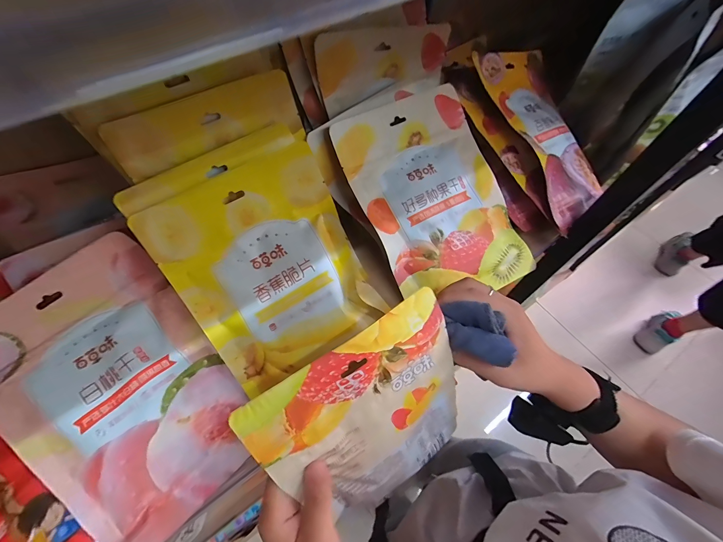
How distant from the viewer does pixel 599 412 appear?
0.287 meters

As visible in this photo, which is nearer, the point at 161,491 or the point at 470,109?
the point at 161,491

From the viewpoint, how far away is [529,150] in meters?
0.369

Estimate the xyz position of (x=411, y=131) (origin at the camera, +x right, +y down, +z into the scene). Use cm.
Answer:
(5.9, -16.5, 36.3)

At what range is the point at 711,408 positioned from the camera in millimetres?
1367

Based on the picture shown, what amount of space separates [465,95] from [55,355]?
1.711 feet

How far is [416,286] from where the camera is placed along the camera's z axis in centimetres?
35.8

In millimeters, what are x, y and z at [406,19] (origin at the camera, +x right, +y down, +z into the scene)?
(56, -312, 381)

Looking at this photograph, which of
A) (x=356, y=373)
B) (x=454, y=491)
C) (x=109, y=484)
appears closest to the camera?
(x=356, y=373)

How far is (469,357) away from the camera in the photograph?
264 millimetres

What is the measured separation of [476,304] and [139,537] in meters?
0.329

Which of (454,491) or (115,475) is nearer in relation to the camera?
(115,475)

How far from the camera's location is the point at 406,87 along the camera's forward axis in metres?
0.389

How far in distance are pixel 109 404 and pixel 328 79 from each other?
39.1 cm

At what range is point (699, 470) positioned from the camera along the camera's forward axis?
0.248 metres

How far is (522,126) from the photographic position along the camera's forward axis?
38.6 cm

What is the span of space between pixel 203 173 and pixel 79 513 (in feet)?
0.979

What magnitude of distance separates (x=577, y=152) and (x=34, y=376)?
0.645 meters

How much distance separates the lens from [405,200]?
35.3 centimetres

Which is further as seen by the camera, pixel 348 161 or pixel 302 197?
pixel 348 161

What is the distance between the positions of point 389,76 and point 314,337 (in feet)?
1.091

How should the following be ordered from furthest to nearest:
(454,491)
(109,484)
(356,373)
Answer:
(454,491), (109,484), (356,373)

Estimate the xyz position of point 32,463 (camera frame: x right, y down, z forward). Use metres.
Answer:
(-0.263, 0.154, 0.245)
